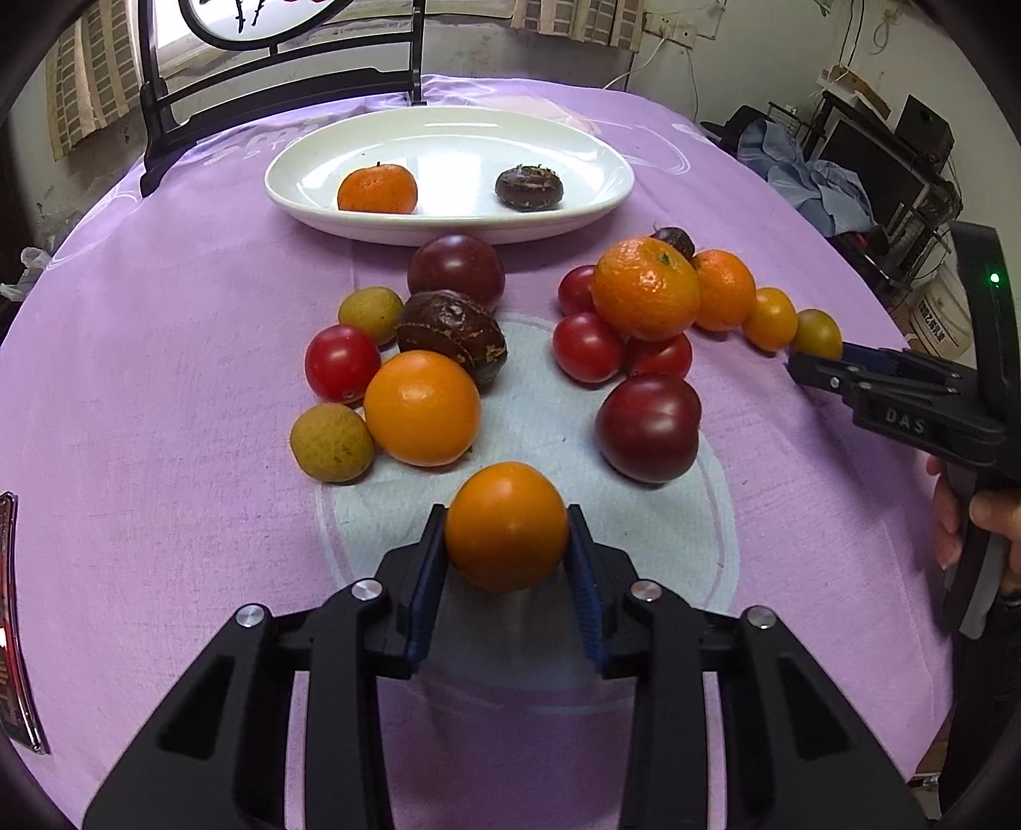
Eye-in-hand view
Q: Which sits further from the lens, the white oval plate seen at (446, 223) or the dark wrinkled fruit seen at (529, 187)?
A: the dark wrinkled fruit
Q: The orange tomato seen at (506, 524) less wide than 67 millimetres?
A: yes
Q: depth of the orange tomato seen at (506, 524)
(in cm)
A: about 9.8 centimetres
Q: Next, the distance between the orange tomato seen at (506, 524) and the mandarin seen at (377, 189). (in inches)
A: about 6.9 inches
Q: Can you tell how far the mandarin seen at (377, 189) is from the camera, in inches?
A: about 6.6 inches
